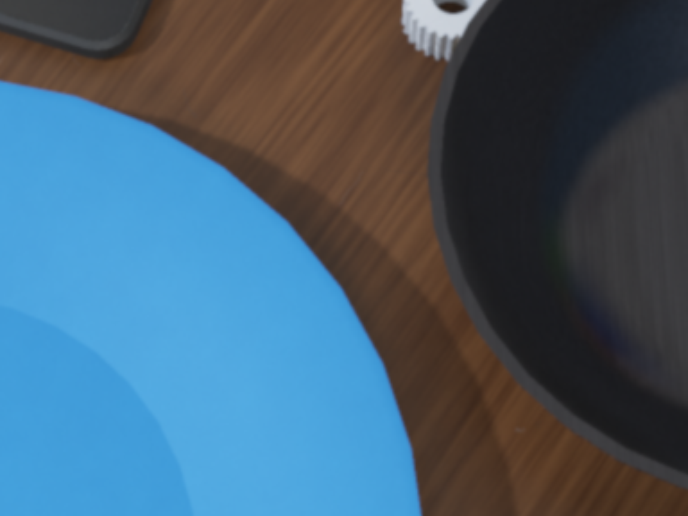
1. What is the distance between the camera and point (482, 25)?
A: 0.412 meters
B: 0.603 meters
A: 0.412 meters
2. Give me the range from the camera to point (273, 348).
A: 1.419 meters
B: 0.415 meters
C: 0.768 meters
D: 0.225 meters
B: 0.415 meters
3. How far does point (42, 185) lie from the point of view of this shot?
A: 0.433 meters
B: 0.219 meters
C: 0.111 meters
A: 0.433 meters
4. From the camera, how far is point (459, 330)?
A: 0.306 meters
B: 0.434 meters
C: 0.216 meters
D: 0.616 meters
B: 0.434 meters
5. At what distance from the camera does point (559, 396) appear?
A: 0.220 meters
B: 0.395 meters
B: 0.395 meters
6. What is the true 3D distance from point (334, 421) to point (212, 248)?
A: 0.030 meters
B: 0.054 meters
B: 0.054 meters
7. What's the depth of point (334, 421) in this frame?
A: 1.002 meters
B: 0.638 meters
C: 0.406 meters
C: 0.406 meters
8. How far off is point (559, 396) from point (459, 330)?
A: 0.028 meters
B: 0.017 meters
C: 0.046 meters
C: 0.046 meters
